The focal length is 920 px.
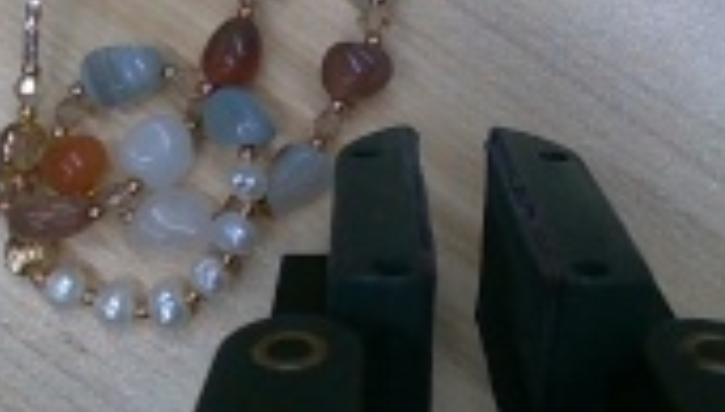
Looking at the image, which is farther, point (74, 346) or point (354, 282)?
point (74, 346)

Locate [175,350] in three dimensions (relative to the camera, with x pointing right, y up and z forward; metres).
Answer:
(-0.024, -0.019, 0.121)

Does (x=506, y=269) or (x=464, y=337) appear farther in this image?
(x=464, y=337)

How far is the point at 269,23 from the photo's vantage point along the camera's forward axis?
0.404 ft

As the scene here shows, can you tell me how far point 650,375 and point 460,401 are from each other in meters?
0.05

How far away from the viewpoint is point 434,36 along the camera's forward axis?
0.12m

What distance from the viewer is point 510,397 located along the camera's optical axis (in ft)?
0.28

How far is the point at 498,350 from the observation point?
0.09 m

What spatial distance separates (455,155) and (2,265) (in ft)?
0.20

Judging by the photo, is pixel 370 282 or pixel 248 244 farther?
pixel 248 244

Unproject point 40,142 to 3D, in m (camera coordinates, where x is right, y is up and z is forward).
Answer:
(-0.043, 0.009, 0.123)

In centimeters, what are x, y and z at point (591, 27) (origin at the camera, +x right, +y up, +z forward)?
(3.0, 2.4, 12.1)

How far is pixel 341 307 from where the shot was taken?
77mm

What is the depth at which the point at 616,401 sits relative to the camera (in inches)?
3.02

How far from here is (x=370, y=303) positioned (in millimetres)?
77

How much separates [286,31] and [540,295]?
6.1 centimetres

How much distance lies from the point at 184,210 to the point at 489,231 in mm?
45

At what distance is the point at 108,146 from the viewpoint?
0.402 feet

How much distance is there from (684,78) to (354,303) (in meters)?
0.07

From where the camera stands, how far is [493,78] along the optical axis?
0.12 m
